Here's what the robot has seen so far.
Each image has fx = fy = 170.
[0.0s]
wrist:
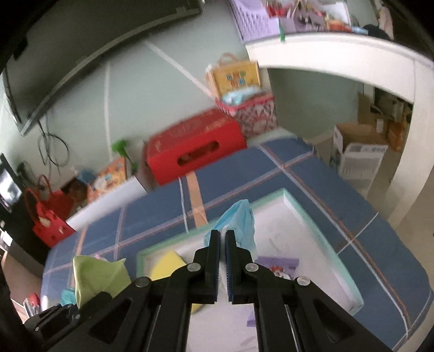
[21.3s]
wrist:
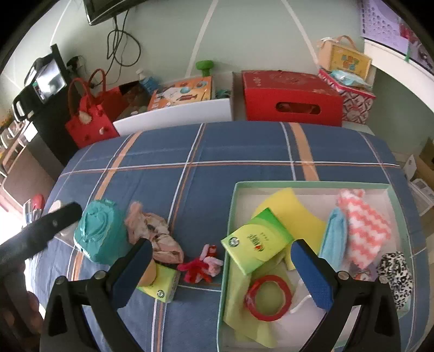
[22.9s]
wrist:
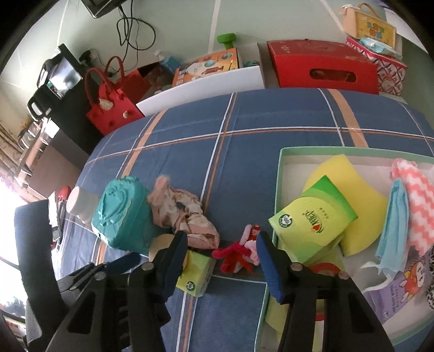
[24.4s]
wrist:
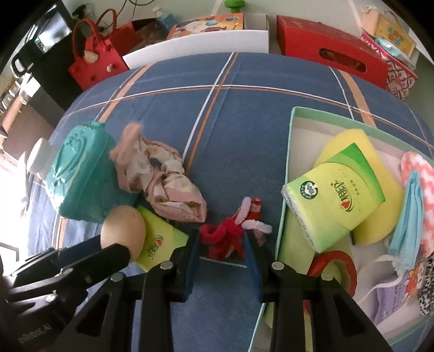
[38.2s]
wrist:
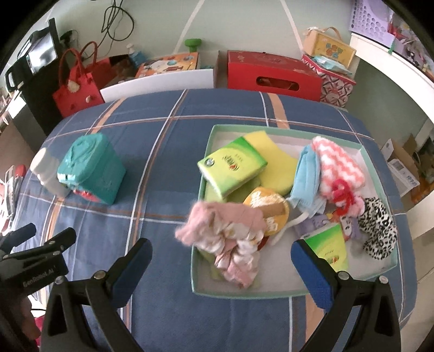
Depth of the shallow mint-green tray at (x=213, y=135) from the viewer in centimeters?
approximately 24.6 cm

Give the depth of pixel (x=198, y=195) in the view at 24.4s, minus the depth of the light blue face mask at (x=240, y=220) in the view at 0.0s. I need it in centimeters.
-2.3 cm

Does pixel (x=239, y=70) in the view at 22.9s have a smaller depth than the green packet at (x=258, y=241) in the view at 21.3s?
no

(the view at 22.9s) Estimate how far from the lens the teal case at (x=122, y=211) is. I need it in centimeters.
approximately 15.3 cm

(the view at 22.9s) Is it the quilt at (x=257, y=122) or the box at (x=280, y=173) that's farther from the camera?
the quilt

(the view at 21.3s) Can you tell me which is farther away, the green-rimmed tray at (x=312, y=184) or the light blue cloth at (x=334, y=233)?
the green-rimmed tray

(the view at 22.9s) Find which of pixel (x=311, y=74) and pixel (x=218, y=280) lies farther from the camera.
pixel (x=311, y=74)

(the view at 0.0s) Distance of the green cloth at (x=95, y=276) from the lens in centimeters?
approximately 12.9 cm

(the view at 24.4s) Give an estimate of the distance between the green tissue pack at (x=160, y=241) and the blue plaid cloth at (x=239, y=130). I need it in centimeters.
approximately 13.4 cm

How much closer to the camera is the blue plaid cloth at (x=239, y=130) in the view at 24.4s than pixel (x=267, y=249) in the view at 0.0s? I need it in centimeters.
7.2 cm

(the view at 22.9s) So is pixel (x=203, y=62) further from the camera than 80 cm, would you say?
no

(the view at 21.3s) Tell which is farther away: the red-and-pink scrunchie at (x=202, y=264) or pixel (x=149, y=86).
pixel (x=149, y=86)

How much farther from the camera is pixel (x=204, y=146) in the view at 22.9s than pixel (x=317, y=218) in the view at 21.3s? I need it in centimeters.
8.8 cm

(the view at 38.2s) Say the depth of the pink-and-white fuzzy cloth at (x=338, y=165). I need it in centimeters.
approximately 17.5 cm

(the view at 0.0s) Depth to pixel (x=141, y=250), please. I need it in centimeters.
approximately 31.3 cm

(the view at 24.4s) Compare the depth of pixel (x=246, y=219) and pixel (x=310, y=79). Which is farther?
pixel (x=310, y=79)

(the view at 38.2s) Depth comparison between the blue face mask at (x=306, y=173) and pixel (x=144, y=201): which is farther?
pixel (x=144, y=201)

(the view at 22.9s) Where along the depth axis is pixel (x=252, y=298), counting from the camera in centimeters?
approximately 14.4 cm

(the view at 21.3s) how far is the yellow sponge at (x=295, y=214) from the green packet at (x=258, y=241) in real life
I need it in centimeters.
approximately 6.9 cm

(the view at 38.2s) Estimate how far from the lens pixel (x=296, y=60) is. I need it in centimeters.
approximately 49.5 cm

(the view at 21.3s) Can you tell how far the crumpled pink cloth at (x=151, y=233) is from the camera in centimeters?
approximately 21.3 cm

